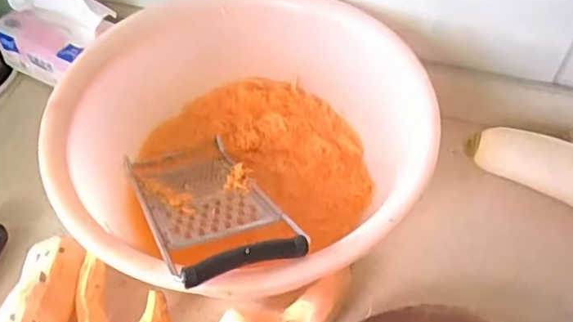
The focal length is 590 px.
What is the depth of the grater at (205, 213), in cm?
55.6
